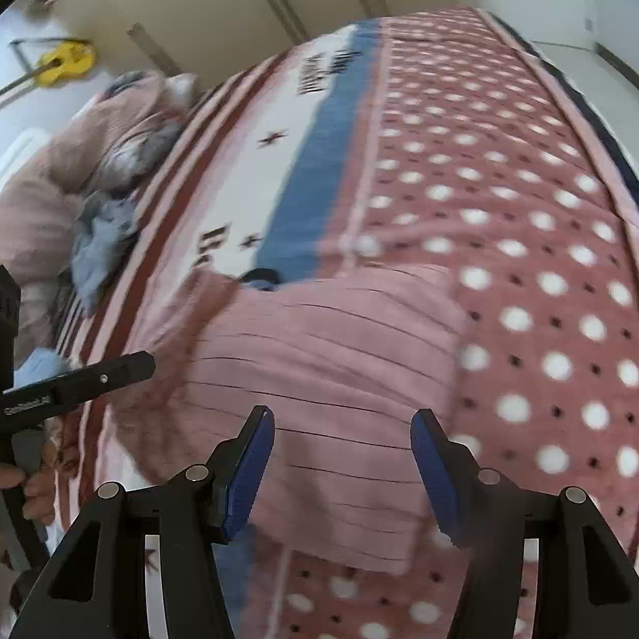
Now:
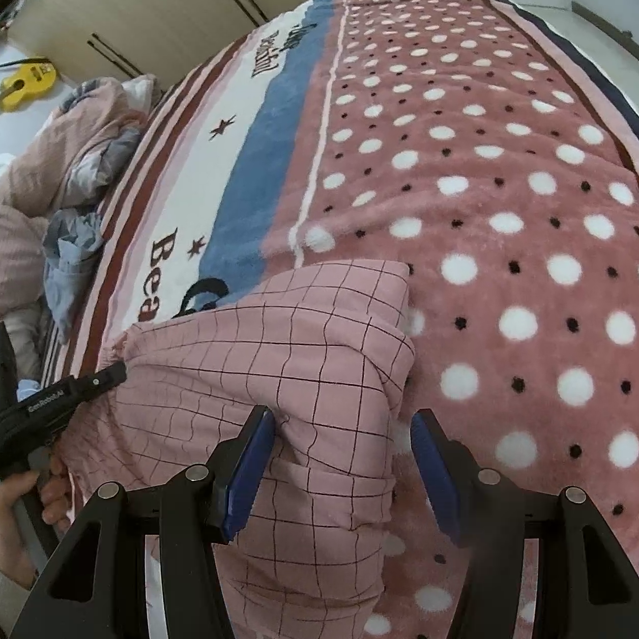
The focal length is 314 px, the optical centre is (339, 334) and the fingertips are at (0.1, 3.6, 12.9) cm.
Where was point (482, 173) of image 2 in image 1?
[499, 210]
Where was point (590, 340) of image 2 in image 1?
[566, 336]
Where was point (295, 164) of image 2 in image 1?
[345, 183]
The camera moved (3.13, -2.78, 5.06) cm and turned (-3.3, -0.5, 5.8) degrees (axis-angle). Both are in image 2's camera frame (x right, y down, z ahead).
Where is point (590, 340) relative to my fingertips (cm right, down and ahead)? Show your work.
Match in image 1: (566, 336)
Lens distortion: too large to triangulate
Depth by eye ≈ 11.5 cm
Right of the camera ≈ 12.1 cm
Down from the camera ≈ 0.3 cm
Offset = (right, down, depth) − fingertips = (12.1, 0.3, 11.5) − (0.1, 3.6, 12.9) = (12.0, -3.3, -1.4) cm
Would closing now pinch that exact spot? no
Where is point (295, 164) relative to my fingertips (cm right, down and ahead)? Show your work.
Match in image 1: (345, 183)
Lens distortion: too large to triangulate
Depth by eye ≈ 24.8 cm
Right of the camera ≈ -3.9 cm
Down from the camera ≈ -15.2 cm
Offset = (right, down, depth) − fingertips = (-3.9, -15.2, 24.8) − (0.1, 3.6, 12.9) = (-4.0, -18.8, 11.9) cm
Would closing now pinch that exact spot? no
